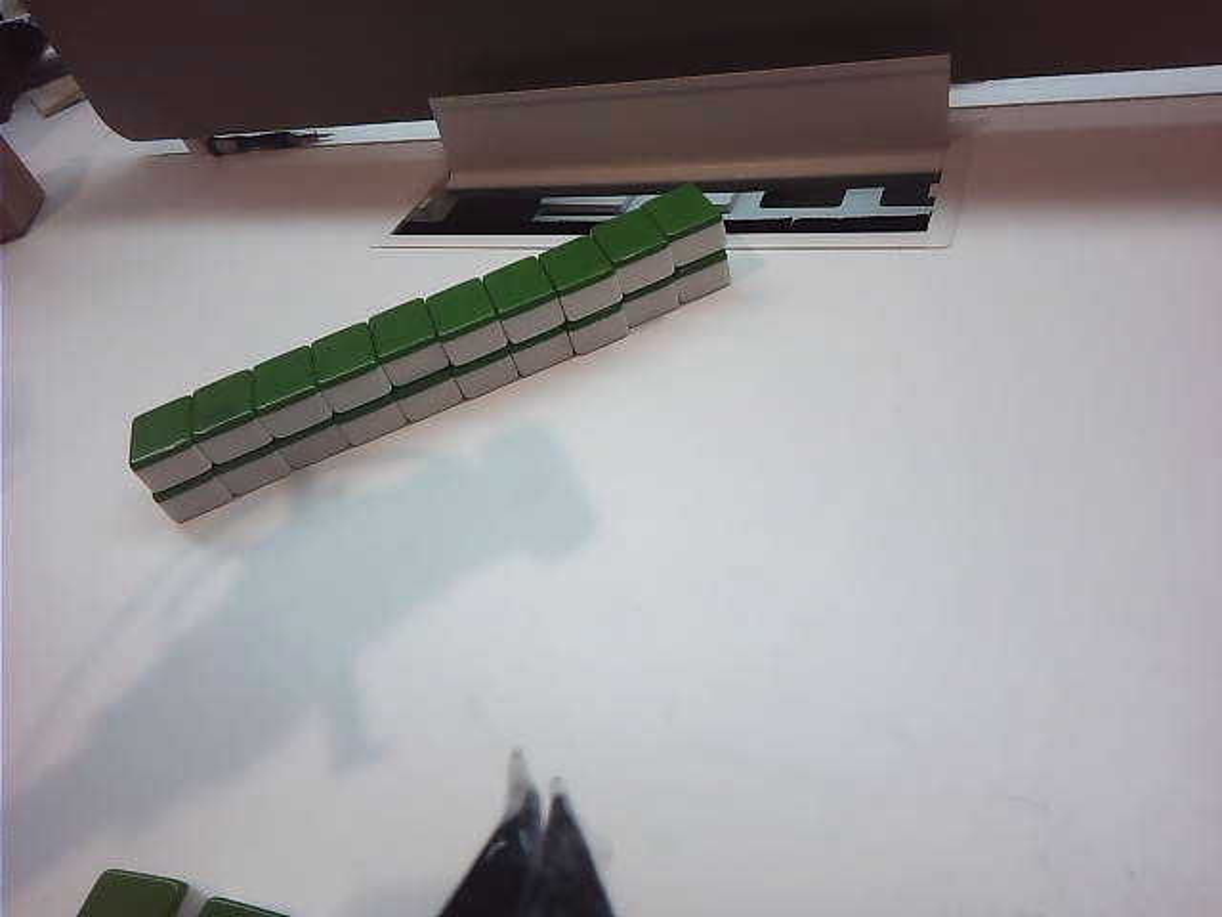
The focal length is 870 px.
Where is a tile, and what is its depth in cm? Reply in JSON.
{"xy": [163, 453], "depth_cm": 43.6}
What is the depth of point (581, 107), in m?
0.61
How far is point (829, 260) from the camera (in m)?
0.49
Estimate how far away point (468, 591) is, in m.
0.38
